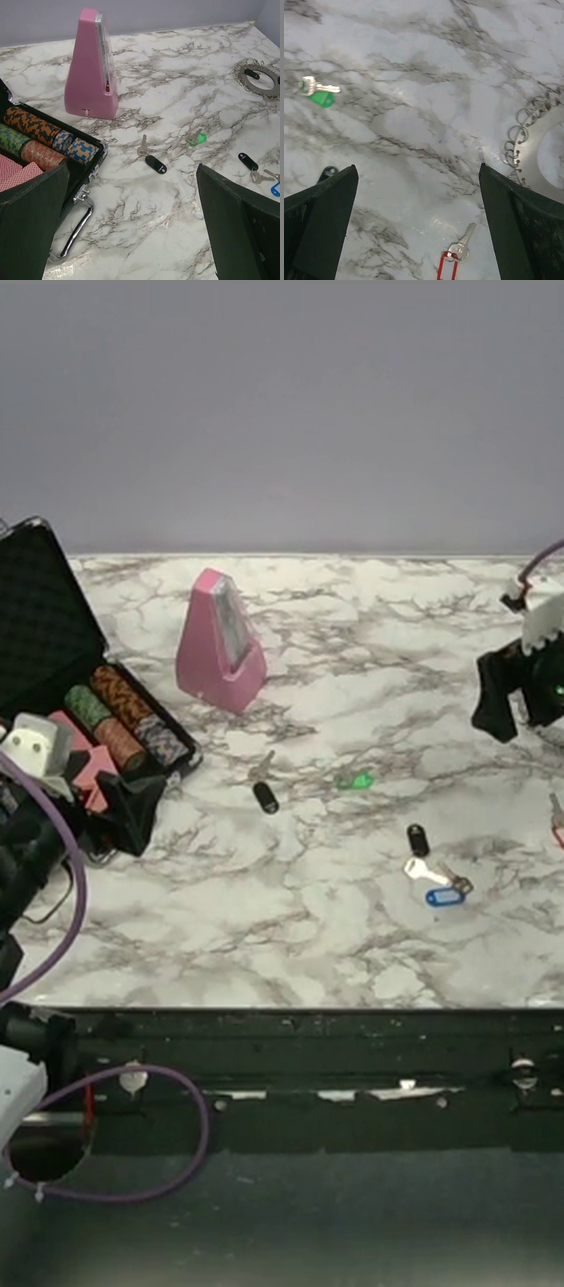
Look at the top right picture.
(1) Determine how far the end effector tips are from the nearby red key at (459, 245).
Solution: Around 18.3 centimetres, I'd say.
